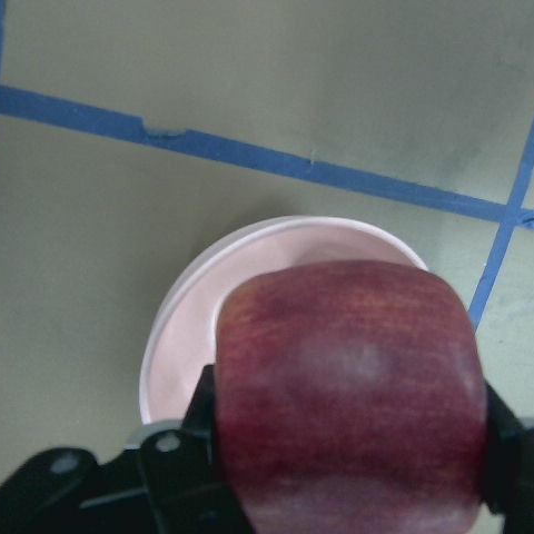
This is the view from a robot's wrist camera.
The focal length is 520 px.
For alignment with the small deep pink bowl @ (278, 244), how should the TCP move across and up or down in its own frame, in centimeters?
Left by 2.1 centimeters, up by 3.9 centimeters
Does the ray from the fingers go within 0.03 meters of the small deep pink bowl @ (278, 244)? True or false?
False
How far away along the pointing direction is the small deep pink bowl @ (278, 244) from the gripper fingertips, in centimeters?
4.2 centimeters
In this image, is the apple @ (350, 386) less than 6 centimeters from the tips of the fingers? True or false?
True
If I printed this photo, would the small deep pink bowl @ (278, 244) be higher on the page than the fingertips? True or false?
True
